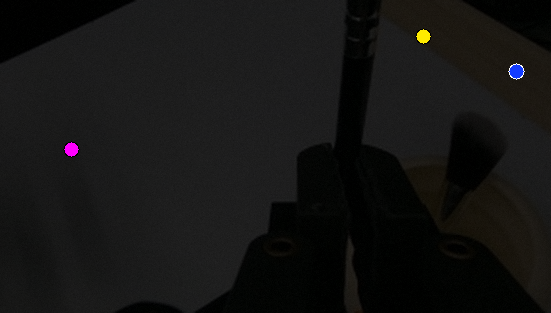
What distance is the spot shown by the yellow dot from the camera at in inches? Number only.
16.9
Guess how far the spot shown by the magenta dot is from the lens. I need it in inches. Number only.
15.6
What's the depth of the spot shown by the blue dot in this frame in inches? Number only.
15.0
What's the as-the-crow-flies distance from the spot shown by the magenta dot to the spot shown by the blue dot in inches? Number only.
16.5
